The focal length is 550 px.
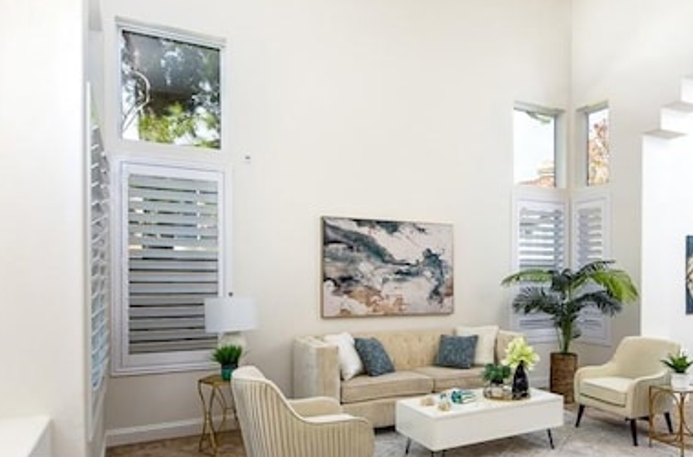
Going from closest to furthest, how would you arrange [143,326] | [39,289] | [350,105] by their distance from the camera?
[39,289], [143,326], [350,105]

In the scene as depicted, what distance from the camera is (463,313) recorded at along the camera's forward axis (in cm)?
642

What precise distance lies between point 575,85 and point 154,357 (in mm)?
6129

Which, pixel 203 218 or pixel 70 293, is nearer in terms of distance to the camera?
pixel 70 293

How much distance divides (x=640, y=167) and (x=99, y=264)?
569 cm

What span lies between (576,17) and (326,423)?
6622 mm

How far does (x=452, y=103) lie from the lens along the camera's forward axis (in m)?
6.66

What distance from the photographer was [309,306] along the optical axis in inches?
227

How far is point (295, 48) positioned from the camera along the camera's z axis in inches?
236

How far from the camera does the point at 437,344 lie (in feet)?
19.2

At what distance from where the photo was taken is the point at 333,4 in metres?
6.20

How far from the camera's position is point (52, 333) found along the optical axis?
3.02 m

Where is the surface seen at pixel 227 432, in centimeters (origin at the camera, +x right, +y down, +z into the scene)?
(-110, 195, 525)

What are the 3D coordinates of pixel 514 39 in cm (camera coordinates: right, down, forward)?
(221, -243, 707)

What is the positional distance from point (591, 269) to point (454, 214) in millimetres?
1746

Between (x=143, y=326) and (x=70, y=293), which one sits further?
(x=143, y=326)

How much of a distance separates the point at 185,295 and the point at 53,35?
9.02 ft

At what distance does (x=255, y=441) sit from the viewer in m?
3.24

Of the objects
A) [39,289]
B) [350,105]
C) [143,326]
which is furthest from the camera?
[350,105]

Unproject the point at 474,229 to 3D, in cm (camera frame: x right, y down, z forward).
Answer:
(160, 2, 659)

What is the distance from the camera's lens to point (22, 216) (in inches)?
121

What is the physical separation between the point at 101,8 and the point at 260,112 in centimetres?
153

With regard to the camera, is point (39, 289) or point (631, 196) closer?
point (39, 289)
